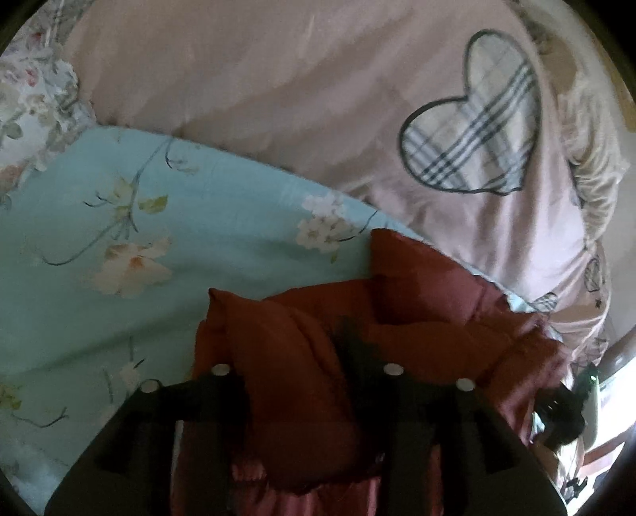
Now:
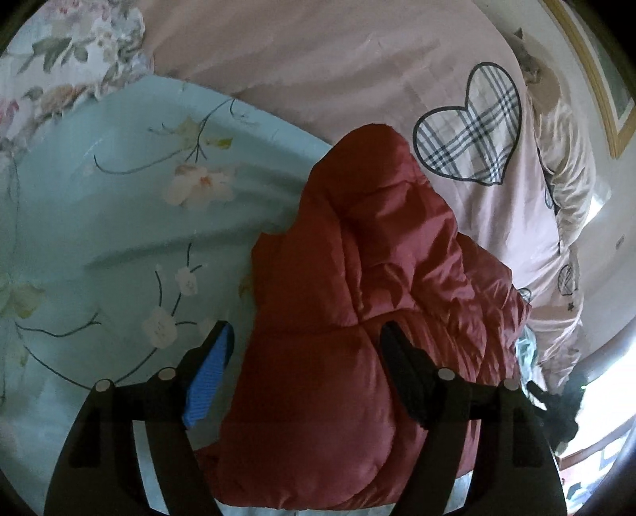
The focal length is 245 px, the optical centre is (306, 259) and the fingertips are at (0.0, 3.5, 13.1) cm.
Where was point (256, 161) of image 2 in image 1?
[194, 221]
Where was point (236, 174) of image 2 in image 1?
[170, 243]
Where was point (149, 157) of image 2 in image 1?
[86, 238]
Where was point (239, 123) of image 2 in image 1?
[175, 173]
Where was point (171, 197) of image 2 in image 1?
[106, 285]
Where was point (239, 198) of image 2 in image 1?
[175, 274]
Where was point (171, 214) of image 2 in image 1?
[108, 305]
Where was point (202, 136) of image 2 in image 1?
[136, 200]
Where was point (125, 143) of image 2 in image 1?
[63, 225]
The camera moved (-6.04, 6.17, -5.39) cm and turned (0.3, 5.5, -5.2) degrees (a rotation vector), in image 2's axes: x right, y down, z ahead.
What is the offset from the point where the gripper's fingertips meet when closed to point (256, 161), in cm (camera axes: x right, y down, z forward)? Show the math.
In image 1: (194, 221)
Lens distortion: small
With the camera's turn undone = (194, 221) rotated by (-0.3, -5.5, 5.2) degrees = (168, 209)
Shift in x = 168 - 256 = -88 px
Pixels from centre = 168 - 306 = -138 px
Depth = (focal length * move right - pixels from centre * move ahead) / shift = (245 * (-6.04) - (-138) * (-5.39)) / (-88) = (-1479.8 - 743.82) / (-88) = -2223.62 / (-88) = 25.3 cm
Right of the camera ~ -5.5 cm
Down from the camera ~ -10.8 cm
From the fingertips = (right, down, depth) - fingertips = (-5.5, -10.8, 25.3) - (0.0, 3.5, 13.1) = (-5.5, -14.3, 12.2) cm
Is that point where the fingertips would close? no
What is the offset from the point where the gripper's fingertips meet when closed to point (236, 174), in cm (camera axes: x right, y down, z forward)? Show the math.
In image 1: (170, 243)
Lens distortion: too large to triangulate
Depth ~ 23.1 cm
Right of the camera ~ -7.1 cm
Down from the camera ~ -8.7 cm
From the fingertips = (right, down, depth) - fingertips = (-7.1, -8.7, 23.1) - (0.0, 3.5, 13.1) = (-7.1, -12.2, 10.0) cm
Is that point where the fingertips would close? no
